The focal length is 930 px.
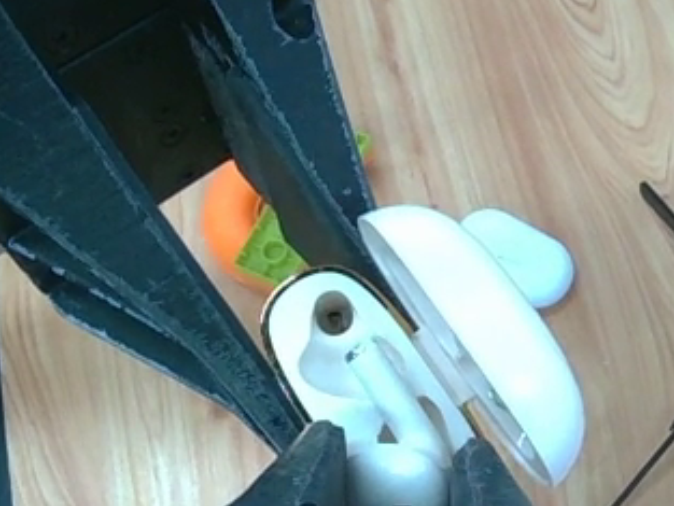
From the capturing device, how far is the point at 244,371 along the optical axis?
0.523 feet

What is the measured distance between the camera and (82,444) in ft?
1.63

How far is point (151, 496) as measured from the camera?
48.1 centimetres

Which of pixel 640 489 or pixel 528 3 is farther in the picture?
pixel 528 3

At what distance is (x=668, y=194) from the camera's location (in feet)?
1.66

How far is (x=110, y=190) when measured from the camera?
5.89 inches

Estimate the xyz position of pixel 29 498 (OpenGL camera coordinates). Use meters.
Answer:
(-0.159, -0.128, -0.489)

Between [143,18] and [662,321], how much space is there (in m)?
0.38

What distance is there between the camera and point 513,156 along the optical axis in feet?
1.73

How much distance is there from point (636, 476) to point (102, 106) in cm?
35.8

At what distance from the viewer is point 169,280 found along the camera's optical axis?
154mm

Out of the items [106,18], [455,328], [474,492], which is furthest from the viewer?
[106,18]

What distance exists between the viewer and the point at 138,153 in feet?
0.64

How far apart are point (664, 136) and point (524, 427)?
1.410 feet

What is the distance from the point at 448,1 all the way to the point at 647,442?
0.29m

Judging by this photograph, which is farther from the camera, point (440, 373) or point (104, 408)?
point (104, 408)

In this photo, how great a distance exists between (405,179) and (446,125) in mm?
41

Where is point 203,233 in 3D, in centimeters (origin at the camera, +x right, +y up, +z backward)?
(-7.3, 1.0, -53.4)

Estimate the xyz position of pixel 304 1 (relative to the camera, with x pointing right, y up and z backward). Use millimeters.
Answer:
(-5, 41, -158)

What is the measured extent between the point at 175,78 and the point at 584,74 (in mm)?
403

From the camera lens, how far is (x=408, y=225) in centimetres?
14.3

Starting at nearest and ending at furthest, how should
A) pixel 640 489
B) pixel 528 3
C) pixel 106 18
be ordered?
pixel 106 18, pixel 640 489, pixel 528 3

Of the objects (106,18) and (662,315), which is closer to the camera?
(106,18)
